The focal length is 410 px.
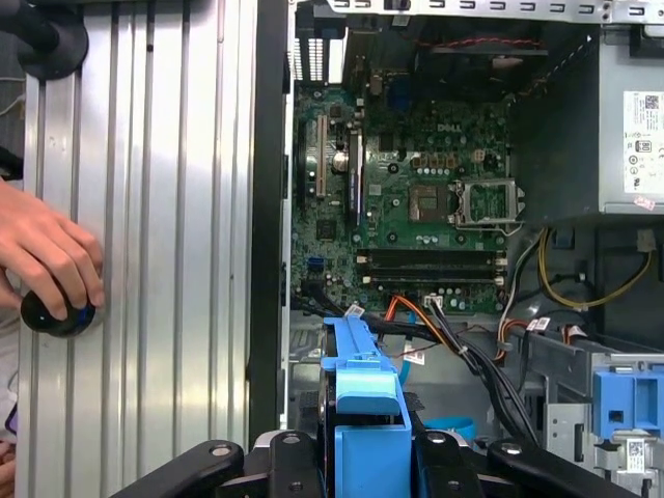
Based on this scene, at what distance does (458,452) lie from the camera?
103 mm

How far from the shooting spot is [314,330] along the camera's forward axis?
0.428m

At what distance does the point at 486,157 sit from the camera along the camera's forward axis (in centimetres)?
44.5

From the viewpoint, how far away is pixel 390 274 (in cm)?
43.5

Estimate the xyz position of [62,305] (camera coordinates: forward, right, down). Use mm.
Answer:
(393, -257, 50)

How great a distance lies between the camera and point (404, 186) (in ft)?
1.465

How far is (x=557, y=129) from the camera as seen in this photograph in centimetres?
36.6

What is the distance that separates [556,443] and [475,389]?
15.0cm

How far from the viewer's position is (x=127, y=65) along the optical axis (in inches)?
18.25

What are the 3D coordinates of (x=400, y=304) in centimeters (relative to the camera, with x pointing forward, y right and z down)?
(41.4, 7.2, 5.1)

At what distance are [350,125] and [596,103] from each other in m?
0.221

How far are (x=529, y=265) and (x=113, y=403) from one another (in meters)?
0.485

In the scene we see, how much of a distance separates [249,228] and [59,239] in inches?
7.45

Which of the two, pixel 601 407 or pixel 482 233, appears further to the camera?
pixel 482 233

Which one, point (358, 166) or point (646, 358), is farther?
point (358, 166)

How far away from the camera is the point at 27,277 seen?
0.376m

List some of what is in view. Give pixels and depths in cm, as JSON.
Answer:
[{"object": "black knob", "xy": [47, 321], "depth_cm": 40.2}, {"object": "bench", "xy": [156, 209], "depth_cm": 46.1}]

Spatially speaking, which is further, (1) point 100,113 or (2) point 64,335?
(1) point 100,113
